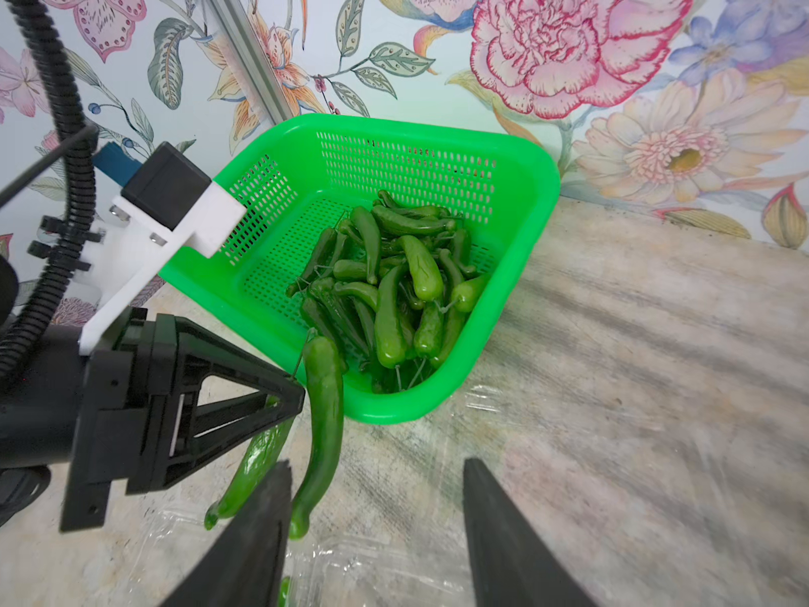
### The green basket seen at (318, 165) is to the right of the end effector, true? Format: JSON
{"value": false}

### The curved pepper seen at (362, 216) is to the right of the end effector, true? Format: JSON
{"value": false}

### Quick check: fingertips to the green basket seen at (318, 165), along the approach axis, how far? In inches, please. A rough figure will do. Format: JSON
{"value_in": 17}

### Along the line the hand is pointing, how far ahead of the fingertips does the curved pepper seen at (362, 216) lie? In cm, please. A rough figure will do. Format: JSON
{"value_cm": 28}

